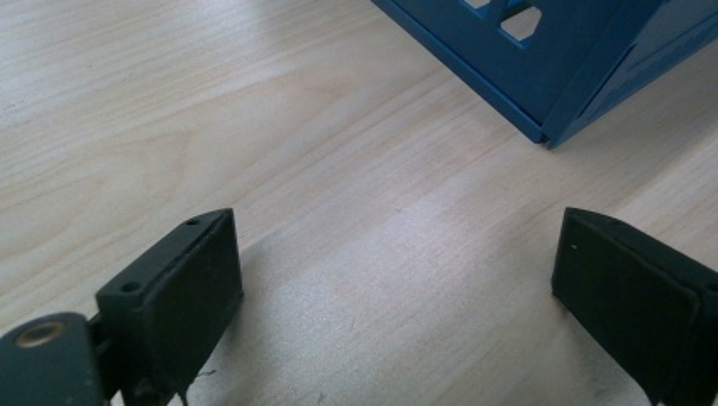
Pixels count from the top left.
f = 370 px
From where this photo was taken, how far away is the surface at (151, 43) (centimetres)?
Maybe 15.0 centimetres.

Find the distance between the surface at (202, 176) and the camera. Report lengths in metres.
Depth: 0.120 metres.

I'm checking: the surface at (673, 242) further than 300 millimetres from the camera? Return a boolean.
false

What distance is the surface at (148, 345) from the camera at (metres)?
Roughly 0.056 metres.

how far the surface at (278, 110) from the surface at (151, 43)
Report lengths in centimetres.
I'd say 6.7 centimetres.

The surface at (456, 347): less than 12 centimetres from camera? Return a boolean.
true

